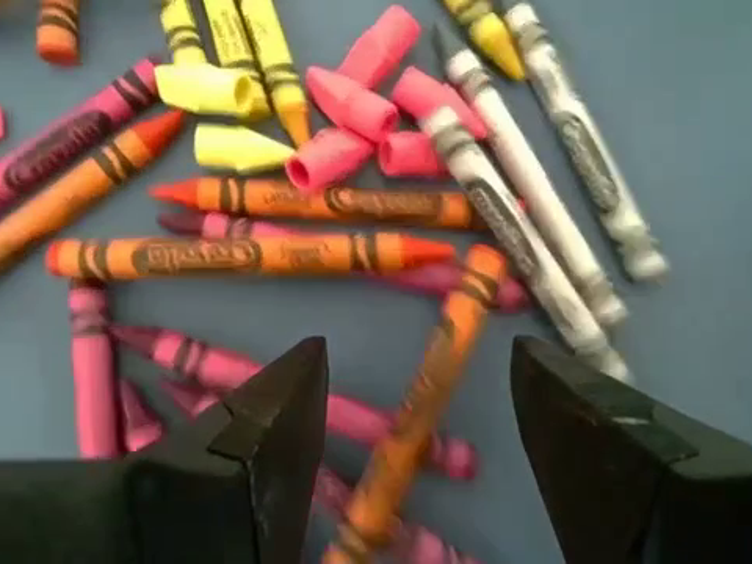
On the horizontal axis of the image, the yellow crayon at (274, 39) is positioned relative to the gripper on the left.
Side of the yellow-orange crayon at (157, 257) the gripper is on (as seen in the image): right
The sideways direction that takes the gripper away from the orange crayon at (365, 530) is right.
